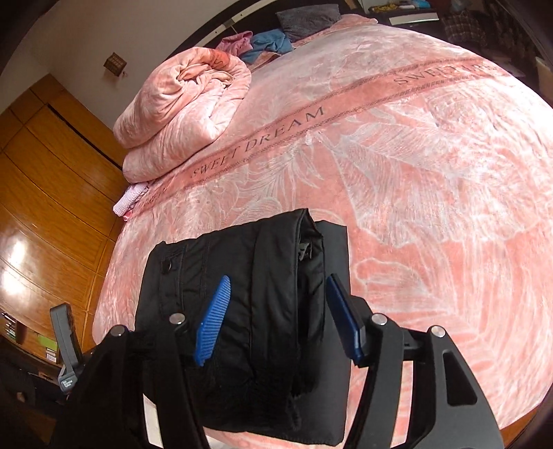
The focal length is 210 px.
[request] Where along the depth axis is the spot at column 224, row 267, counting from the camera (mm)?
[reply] The camera is 198 mm from the spot at column 224, row 267.
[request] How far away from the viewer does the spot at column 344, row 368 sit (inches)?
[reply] I'd estimate 5.3 in.
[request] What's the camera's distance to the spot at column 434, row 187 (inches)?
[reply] The depth is 7.3 in.
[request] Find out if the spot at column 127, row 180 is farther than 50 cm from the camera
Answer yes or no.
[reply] Yes.
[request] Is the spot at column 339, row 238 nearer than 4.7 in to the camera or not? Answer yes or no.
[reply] No.
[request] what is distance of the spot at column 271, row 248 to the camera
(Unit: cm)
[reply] Looks like 17.4 cm.
